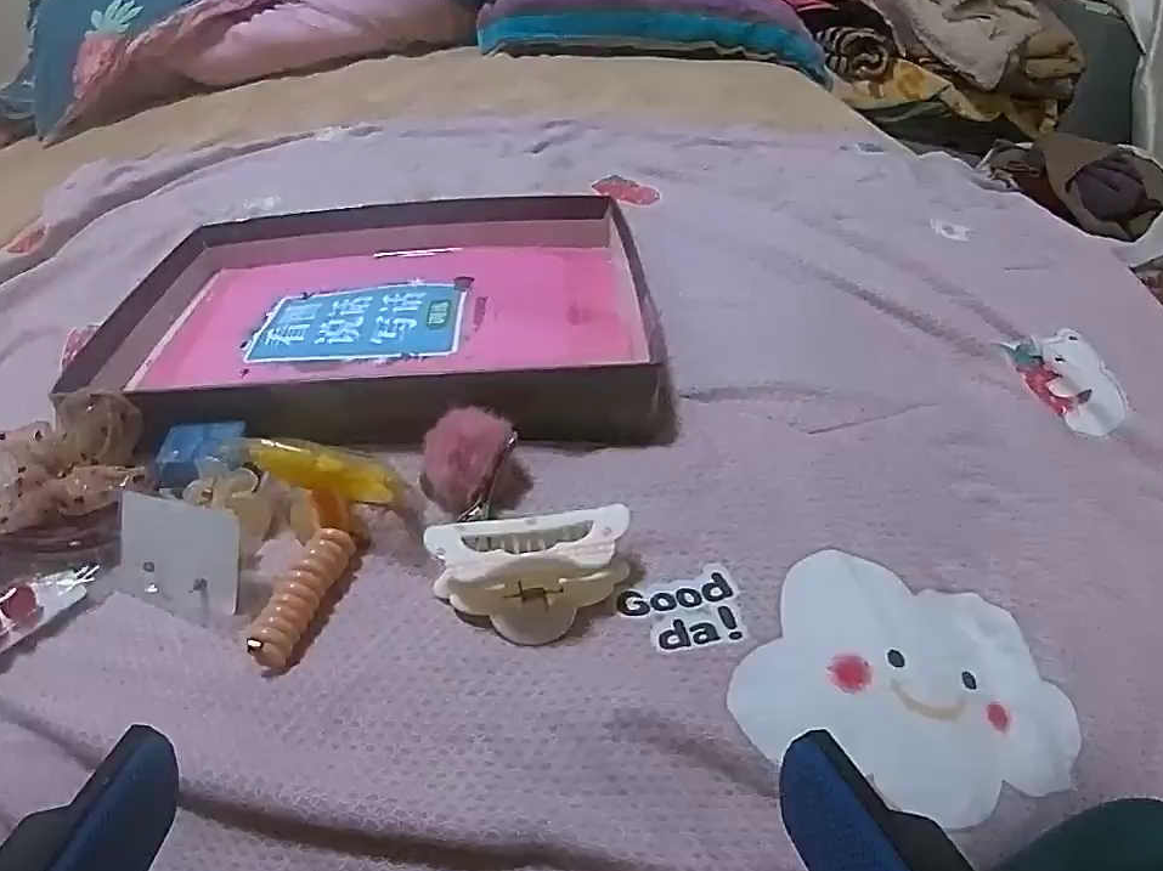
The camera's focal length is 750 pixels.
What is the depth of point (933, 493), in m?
0.294
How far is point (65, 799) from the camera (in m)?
0.228
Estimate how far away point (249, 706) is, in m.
0.251
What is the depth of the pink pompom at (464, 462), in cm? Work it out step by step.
True span ≈ 3.4 cm
Edges: (422, 457), (504, 468)
Span in the image = √((504 − 422)² + (468 − 457)²) = 83 px
Distance from the camera = focal length × true span / span in the image = 750 × 3.4 / 83 = 30.7 cm
